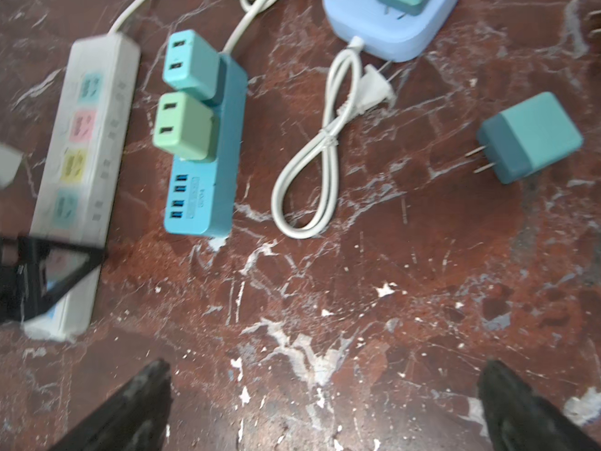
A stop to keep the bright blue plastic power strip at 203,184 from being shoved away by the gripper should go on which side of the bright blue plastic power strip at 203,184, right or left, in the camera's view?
left
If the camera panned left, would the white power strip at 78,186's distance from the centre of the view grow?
no
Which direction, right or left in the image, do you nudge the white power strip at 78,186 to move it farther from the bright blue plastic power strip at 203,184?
left
